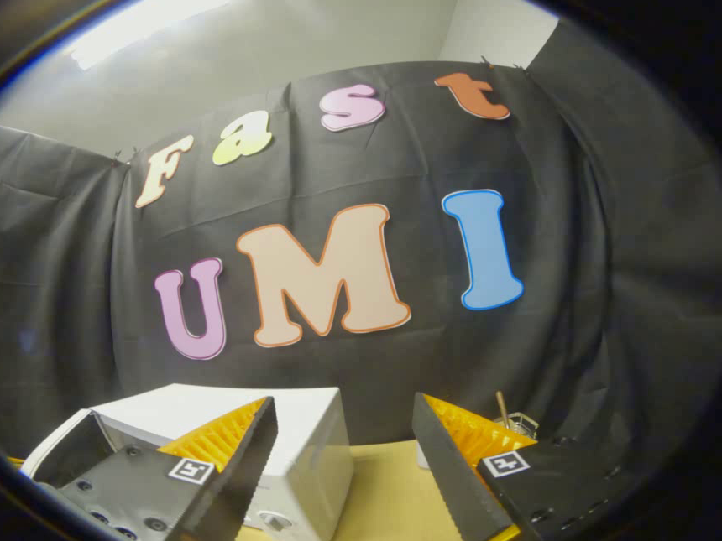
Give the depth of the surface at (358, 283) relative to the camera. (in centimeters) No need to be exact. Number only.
59
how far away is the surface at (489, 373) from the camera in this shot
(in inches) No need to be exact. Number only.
21
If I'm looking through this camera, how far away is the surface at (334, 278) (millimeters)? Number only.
592
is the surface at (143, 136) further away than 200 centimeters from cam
no
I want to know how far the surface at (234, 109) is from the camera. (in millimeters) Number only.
757
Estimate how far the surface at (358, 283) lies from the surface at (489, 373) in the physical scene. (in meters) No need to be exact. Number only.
0.38
